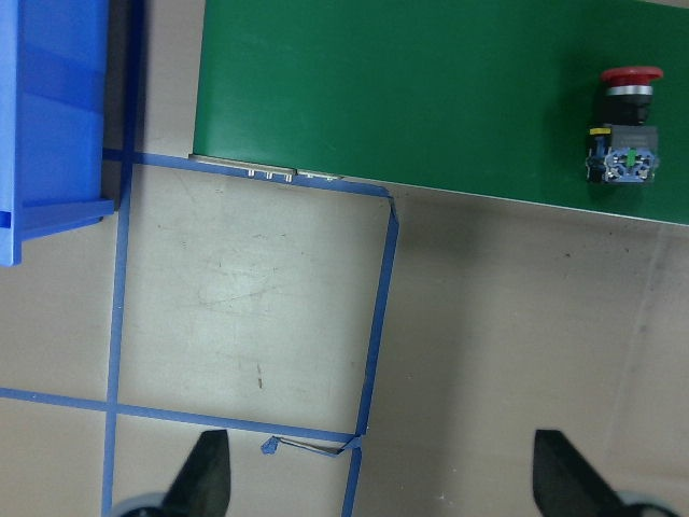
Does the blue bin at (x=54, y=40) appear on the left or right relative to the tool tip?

Left

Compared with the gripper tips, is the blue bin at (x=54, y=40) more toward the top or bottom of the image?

Top

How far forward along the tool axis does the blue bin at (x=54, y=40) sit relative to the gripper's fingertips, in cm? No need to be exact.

~20 centimetres

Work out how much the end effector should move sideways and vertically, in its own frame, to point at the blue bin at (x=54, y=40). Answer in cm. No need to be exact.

22 centimetres left, then 19 centimetres up

